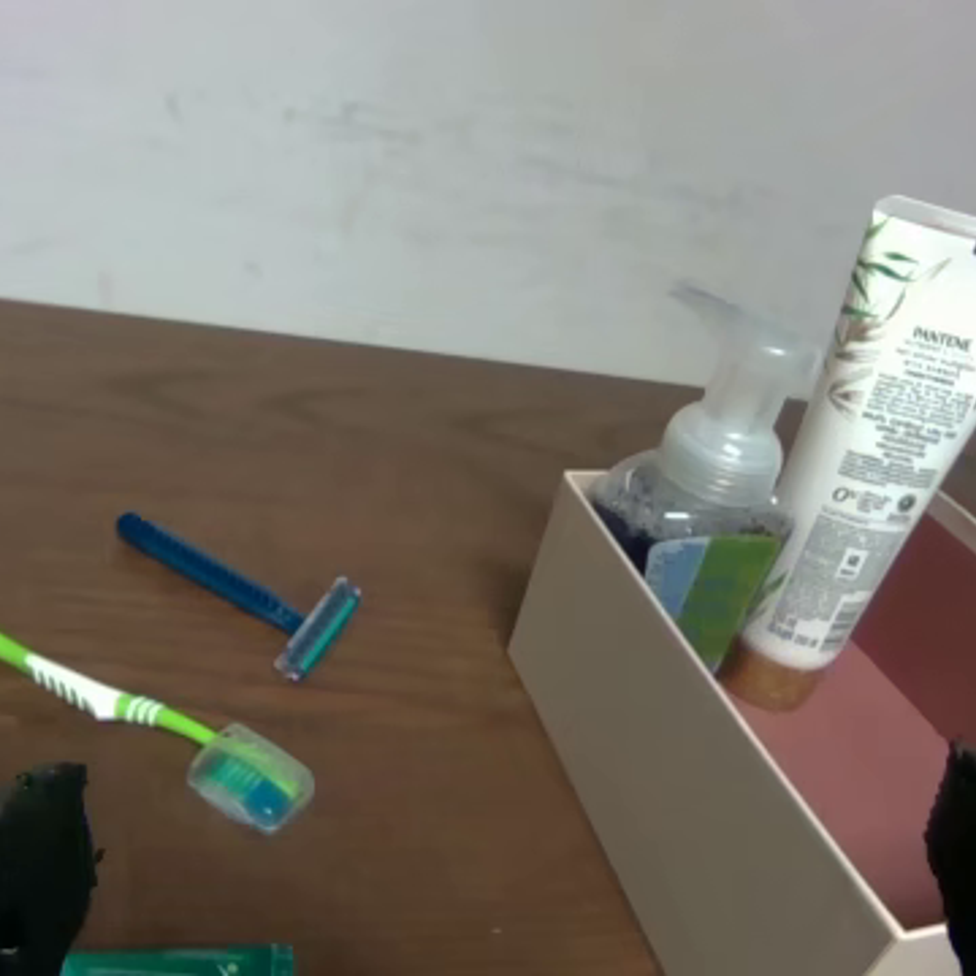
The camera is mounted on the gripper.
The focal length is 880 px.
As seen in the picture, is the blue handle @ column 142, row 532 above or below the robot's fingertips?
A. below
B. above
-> B
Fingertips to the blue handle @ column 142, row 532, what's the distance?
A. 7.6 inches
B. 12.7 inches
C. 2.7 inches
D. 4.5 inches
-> B
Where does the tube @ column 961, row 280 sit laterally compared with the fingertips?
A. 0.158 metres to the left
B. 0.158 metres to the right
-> B
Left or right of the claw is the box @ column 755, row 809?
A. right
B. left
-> A
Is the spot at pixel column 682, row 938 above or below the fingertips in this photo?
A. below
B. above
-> A
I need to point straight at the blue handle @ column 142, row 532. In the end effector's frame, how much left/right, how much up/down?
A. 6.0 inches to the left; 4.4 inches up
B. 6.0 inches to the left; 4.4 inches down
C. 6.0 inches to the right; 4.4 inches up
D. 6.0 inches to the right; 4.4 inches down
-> B
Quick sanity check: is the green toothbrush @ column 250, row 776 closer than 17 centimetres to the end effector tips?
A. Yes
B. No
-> B
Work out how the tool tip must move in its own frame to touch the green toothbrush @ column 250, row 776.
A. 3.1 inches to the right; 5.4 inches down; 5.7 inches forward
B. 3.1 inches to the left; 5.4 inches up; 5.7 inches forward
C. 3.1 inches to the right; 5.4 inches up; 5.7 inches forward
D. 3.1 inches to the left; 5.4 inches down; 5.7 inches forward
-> D
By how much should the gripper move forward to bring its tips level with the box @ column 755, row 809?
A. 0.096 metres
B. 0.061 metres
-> A
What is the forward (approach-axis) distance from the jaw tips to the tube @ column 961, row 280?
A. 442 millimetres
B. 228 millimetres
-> B
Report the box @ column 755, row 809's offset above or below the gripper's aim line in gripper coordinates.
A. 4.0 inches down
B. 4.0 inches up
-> A
